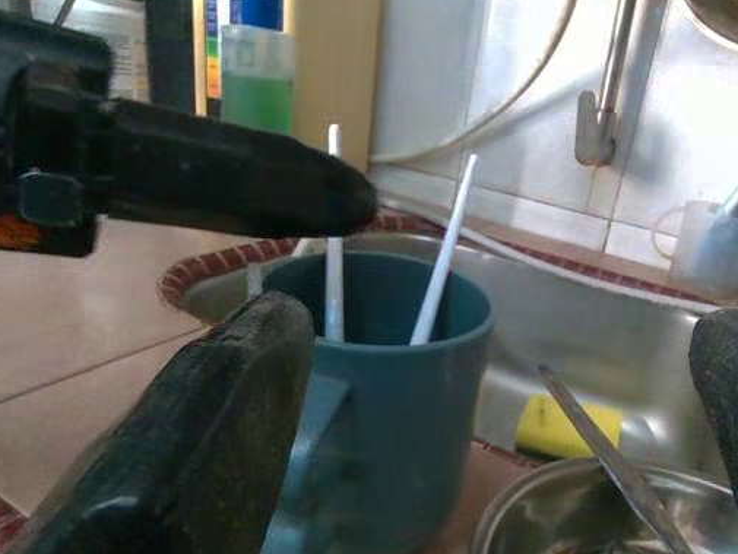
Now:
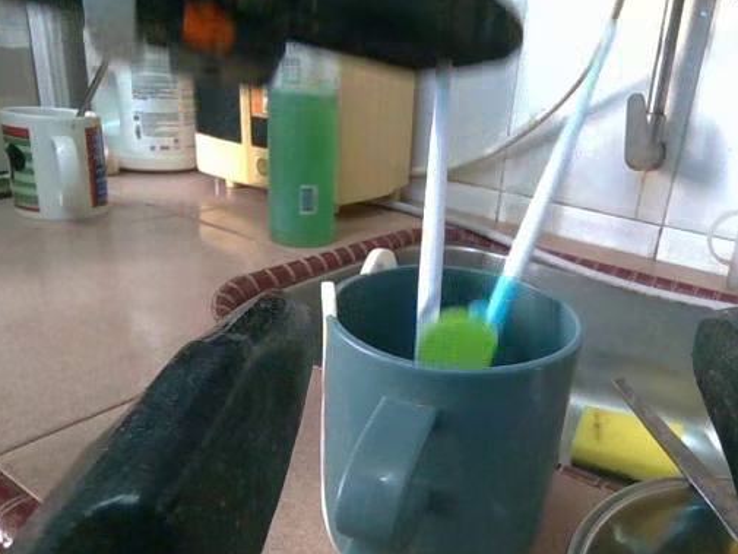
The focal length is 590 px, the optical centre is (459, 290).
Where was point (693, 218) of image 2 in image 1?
[639, 214]
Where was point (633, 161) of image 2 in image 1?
[583, 156]
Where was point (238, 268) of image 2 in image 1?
[188, 249]
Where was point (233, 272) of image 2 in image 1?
[182, 253]
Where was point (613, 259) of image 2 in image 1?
[561, 251]
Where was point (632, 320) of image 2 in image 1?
[577, 311]
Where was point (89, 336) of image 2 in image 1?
[27, 314]
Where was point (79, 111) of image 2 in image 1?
hidden
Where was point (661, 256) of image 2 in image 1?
[609, 250]
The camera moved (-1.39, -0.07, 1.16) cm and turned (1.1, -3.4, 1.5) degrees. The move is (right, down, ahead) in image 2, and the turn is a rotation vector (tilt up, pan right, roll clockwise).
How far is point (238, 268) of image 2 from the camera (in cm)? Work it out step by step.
Match in image 1: (188, 249)
Lens distortion: small
Corrected for the turn = (188, 249) rotated by (-1.1, 3.4, -1.5) degrees = (229, 268)
Disparity in x = 229 - 238 = -9 px, too small to triangulate
Depth: about 47.2 cm
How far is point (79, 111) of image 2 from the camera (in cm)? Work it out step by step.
Match in image 1: hidden, so can't triangulate
Depth: about 55.0 cm
